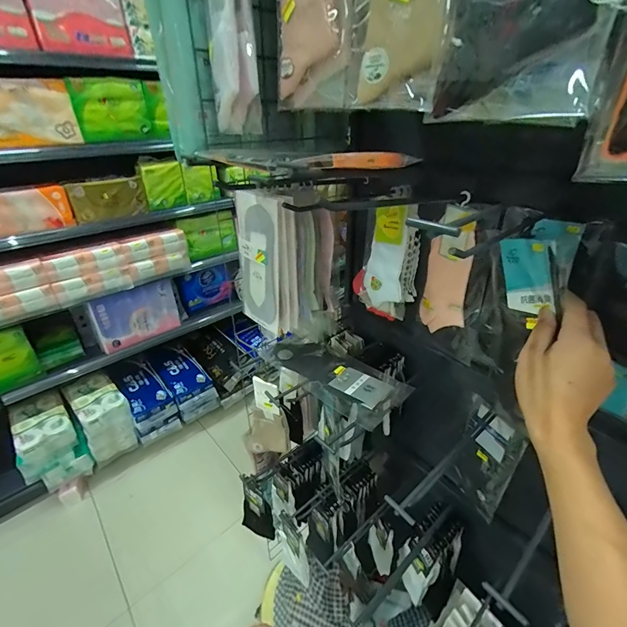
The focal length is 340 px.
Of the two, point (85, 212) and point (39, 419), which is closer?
point (85, 212)

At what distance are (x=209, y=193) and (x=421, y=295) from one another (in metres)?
1.494

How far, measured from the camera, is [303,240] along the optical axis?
52.9 centimetres

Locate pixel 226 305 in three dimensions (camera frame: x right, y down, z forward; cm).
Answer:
(-56.7, -5.5, 219.7)

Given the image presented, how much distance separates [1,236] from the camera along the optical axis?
1.184m

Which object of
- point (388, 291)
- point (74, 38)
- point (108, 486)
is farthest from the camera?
point (108, 486)

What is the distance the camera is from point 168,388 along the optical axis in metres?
1.927

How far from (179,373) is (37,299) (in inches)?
33.75

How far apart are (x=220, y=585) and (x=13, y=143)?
1891 mm

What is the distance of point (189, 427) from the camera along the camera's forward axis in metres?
2.116

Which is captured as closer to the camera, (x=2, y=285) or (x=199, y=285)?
(x=2, y=285)

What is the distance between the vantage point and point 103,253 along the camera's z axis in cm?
145.4

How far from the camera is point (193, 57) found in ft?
1.430

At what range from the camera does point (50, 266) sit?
4.308 feet

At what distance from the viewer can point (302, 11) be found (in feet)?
1.108

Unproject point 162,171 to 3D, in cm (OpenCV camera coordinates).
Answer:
(-68.6, -64.7, 152.7)

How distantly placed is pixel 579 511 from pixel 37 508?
7.380 ft

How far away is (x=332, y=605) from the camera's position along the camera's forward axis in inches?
40.07

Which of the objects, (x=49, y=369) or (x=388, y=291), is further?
(x=49, y=369)

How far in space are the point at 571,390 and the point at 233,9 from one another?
513 millimetres

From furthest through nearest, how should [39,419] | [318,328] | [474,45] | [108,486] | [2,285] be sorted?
[108,486]
[39,419]
[2,285]
[318,328]
[474,45]

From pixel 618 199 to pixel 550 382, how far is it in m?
0.292

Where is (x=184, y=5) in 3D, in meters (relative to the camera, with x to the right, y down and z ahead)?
(-0.155, -0.373, 0.406)
